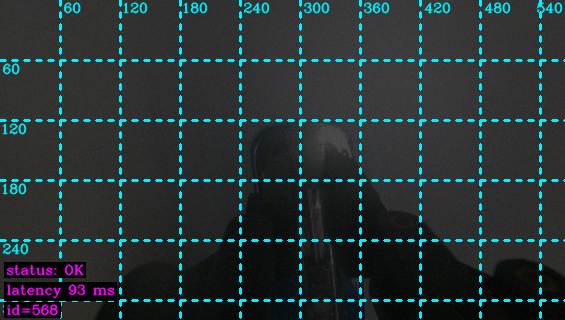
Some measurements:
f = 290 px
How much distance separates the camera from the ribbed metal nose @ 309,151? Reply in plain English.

The estimated depth of the ribbed metal nose @ 309,151 from the camera is 10.2 cm.

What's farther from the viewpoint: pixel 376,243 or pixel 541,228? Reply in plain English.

Ranking pixel 376,243 and pixel 541,228 by depth, the farther comes out as pixel 541,228.

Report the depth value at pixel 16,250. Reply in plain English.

From the viewpoint of this photo, pixel 16,250 is 17.0 cm away.

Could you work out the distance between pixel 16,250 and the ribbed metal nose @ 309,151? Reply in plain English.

From pixel 16,250 to the ribbed metal nose @ 309,151 it is 18.8 cm.

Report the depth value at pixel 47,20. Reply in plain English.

The distance from the camera to pixel 47,20 comes out to 17.2 cm.

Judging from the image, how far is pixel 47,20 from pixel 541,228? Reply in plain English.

The direct distance between pixel 47,20 and pixel 541,228 works out to 31.3 cm.

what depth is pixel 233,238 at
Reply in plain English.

Along the camera's viewing axis, pixel 233,238 is 6.5 cm out.

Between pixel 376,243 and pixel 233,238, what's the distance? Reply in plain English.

The direct distance between pixel 376,243 and pixel 233,238 works out to 3.4 cm.

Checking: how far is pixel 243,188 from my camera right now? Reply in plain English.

Measured from the camera, pixel 243,188 is 16.8 cm away.

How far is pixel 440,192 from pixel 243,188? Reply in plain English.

The vector from pixel 440,192 to pixel 243,188 has a length of 11.3 cm.

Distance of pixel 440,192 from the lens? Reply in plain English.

The camera depth at pixel 440,192 is 16.5 cm.

